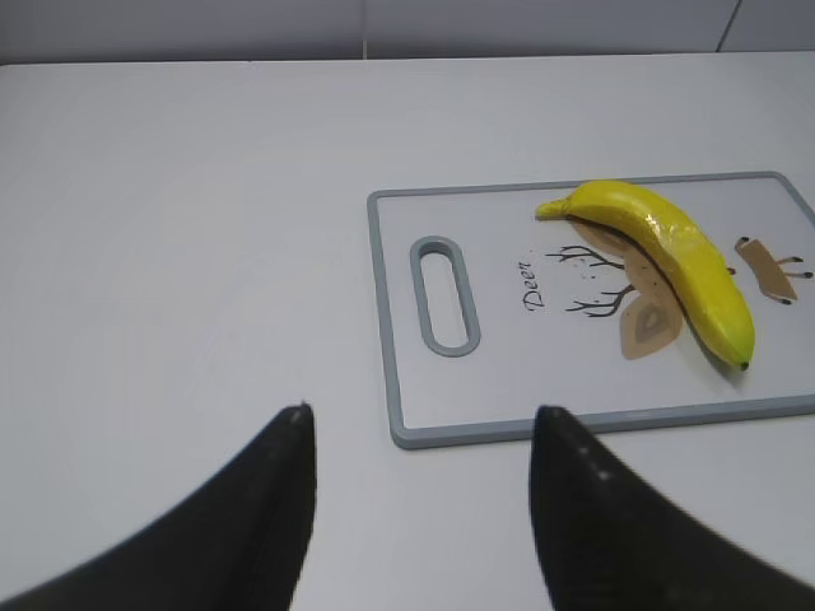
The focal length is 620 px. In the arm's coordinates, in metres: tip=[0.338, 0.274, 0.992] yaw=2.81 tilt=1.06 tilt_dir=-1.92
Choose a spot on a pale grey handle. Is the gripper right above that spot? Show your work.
Pale grey handle: pixel (437, 245)
Spot straight below the gripper: below the image
Error right in the image ≈ 0.026 m
Error up in the image ≈ 0.285 m
Image right, in the arm's axes = (cos(yaw), sin(yaw)) = (cos(2.81), sin(2.81)) = (-0.946, 0.326)
Image up, in the arm's axes = (-sin(yaw), cos(yaw)) = (-0.326, -0.946)
Move = error right × image right + error up × image up = 0.026 × (-0.946, 0.326) + 0.285 × (-0.326, -0.946) = (-0.118, -0.261) m
Target = tip + move = (0.338, 0.274) + (-0.118, -0.261) = (0.220, 0.013) m
Length of the move = √((-0.118)² + (-0.261)²) = 0.286 m
Lined up (within 0.02 m)? 0.286 ≥ 0.02, so no
